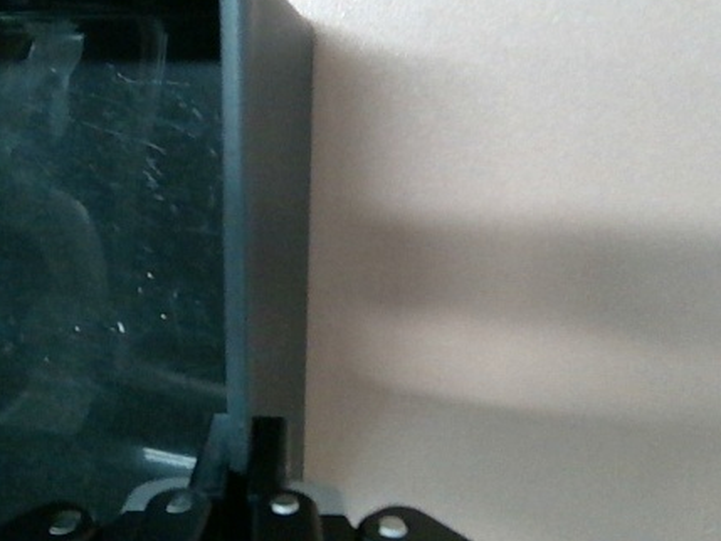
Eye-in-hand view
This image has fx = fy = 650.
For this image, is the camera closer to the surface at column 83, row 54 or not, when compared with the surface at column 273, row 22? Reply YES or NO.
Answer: NO
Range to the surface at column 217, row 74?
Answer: 21.4 centimeters
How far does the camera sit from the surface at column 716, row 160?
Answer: 19.4 centimeters
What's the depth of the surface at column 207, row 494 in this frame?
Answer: 12.5 centimeters
